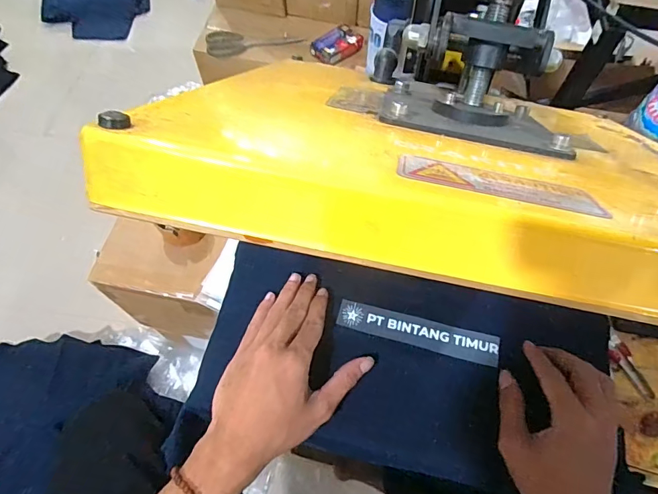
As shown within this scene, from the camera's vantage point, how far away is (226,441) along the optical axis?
0.360m

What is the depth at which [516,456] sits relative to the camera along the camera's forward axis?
0.352m

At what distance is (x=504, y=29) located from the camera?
28.9cm

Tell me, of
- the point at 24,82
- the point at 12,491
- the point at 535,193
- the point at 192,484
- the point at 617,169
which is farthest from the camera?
the point at 24,82

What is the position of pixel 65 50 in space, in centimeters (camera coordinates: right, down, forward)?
(-96.6, -72.2, 167.3)

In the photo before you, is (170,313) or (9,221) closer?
(170,313)

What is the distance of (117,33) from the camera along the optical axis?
1.758 m

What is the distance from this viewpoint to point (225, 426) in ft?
1.207

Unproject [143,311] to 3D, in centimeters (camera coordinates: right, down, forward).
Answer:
(-35.0, 12.2, 85.5)

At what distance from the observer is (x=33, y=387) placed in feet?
3.512

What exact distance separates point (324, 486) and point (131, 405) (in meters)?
0.535

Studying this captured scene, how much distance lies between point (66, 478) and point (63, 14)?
5.088 feet

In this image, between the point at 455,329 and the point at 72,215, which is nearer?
the point at 455,329

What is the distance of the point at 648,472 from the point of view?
0.497m

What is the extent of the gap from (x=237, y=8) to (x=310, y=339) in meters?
0.775

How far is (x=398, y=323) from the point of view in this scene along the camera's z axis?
0.438 meters

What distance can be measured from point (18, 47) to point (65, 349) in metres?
1.191

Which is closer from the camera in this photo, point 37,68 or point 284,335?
point 284,335

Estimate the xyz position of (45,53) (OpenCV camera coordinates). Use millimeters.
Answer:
(-1021, -701, 1651)

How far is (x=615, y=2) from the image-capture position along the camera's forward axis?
0.594 metres

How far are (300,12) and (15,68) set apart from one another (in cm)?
126.9

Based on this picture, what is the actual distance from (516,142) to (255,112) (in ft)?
0.565

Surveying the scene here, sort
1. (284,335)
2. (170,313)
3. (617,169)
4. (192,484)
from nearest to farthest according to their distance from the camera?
1. (617,169)
2. (192,484)
3. (284,335)
4. (170,313)
